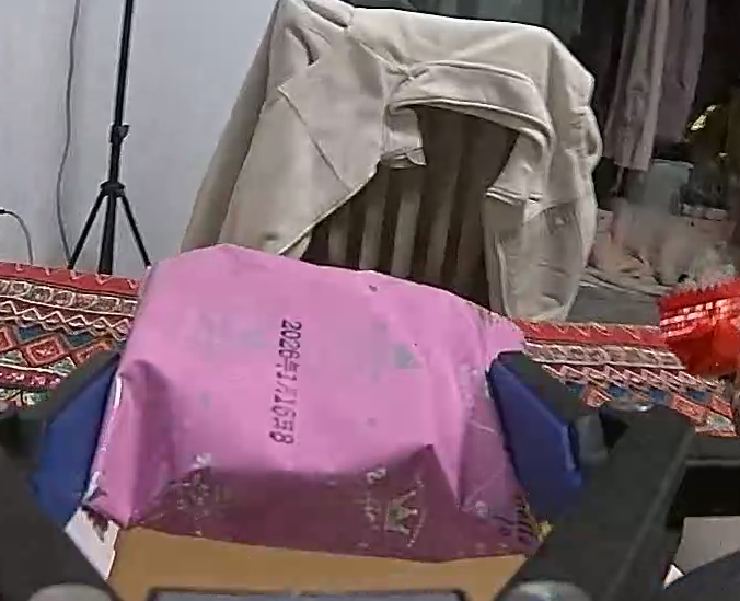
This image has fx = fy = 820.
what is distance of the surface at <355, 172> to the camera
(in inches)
The depth is 45.9 in.
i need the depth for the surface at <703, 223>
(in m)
Approximately 3.672 m.
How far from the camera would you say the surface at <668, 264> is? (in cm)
That's 328.3 cm.
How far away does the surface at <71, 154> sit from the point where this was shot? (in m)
The camera is 1.739 m from the surface at <71, 154>.
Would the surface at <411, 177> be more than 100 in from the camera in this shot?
No.
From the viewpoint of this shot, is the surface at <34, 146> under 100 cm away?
No.
